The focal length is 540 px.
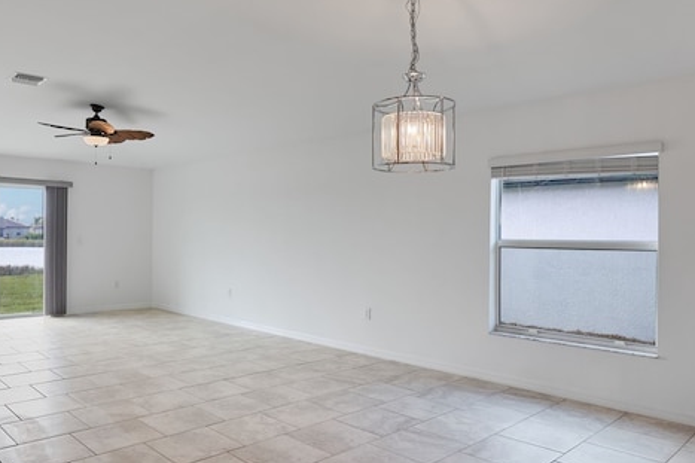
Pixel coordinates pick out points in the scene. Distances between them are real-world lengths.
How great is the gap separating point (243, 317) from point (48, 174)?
12.4 ft

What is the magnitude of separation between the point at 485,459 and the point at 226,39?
2.91m

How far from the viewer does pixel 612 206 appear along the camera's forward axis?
4413mm

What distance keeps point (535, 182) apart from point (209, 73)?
288 centimetres

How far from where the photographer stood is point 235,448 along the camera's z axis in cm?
320

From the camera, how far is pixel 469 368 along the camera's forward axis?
5004mm

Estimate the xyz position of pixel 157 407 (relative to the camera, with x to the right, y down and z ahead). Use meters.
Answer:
(-1.42, 1.31, 3.89)

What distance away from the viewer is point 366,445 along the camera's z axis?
334cm

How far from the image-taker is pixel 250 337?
6619 mm

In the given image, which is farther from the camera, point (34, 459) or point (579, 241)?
point (579, 241)

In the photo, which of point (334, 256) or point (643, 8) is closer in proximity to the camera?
point (643, 8)

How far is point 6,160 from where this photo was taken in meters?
7.41

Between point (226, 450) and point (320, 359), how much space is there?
2405mm

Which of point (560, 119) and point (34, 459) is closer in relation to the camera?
point (34, 459)

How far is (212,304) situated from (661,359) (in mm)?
5683

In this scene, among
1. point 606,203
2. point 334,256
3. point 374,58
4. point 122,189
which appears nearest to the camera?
point 374,58

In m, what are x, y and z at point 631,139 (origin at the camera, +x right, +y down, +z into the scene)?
(2.10, -0.69, 4.20)

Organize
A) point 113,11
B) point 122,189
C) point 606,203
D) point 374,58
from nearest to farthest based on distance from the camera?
point 113,11
point 374,58
point 606,203
point 122,189

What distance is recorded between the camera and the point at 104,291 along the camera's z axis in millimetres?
8503

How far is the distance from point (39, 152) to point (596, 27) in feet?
22.9

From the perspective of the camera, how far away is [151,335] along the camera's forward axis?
258 inches

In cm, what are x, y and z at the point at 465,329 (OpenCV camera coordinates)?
(106, 90, 504)

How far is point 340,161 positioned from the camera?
608 centimetres
